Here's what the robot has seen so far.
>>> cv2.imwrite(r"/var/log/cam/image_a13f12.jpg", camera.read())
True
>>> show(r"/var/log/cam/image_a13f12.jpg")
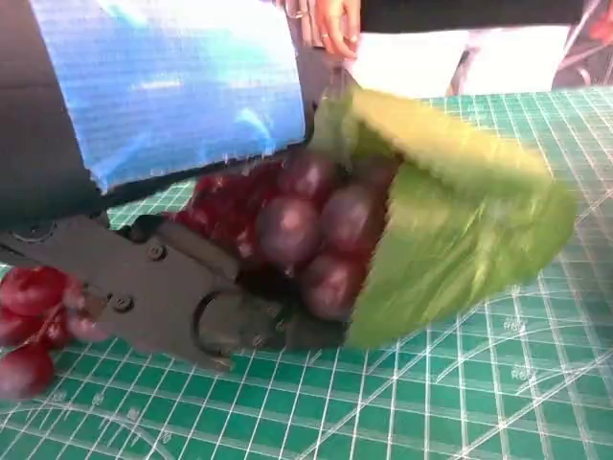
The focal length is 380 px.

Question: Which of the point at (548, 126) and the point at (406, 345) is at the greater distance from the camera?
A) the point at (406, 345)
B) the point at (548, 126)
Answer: B)

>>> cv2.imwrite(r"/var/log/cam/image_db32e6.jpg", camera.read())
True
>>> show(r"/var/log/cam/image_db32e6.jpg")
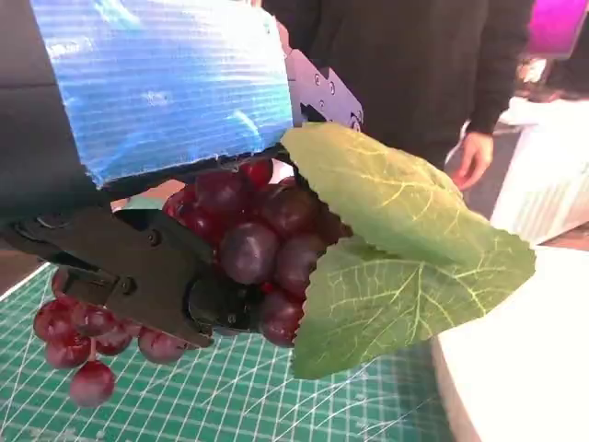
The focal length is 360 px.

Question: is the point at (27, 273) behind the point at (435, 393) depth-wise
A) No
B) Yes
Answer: B)

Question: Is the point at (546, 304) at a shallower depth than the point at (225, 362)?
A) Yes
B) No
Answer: B)

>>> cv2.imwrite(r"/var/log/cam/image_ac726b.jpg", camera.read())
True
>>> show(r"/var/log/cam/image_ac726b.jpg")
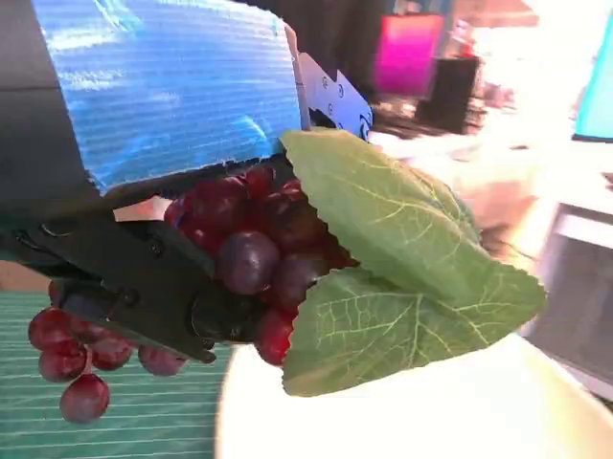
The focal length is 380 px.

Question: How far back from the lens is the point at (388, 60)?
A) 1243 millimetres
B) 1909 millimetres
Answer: B)

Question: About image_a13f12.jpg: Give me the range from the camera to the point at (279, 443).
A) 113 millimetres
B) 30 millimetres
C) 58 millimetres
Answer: A)

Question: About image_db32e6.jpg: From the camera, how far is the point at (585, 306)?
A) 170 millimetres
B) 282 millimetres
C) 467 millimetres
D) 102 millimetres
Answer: B)

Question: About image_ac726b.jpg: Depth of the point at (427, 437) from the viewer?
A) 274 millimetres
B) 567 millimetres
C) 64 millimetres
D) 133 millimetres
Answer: A)

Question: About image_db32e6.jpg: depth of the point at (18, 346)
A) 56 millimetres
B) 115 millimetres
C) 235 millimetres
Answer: C)

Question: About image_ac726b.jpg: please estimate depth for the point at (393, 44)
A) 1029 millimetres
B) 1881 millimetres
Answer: B)

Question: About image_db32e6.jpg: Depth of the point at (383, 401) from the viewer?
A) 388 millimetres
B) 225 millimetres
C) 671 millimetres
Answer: B)

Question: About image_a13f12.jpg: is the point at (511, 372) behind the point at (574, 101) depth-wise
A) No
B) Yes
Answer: A)

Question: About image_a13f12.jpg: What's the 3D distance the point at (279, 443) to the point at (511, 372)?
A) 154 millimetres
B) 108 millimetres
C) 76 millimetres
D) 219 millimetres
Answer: C)

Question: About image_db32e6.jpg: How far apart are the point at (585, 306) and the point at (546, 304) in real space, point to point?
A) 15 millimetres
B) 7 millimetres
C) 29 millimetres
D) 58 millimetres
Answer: C)

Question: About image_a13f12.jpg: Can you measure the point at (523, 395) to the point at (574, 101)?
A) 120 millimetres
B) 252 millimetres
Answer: B)

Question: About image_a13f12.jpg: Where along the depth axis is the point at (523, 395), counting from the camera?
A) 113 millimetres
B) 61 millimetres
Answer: A)

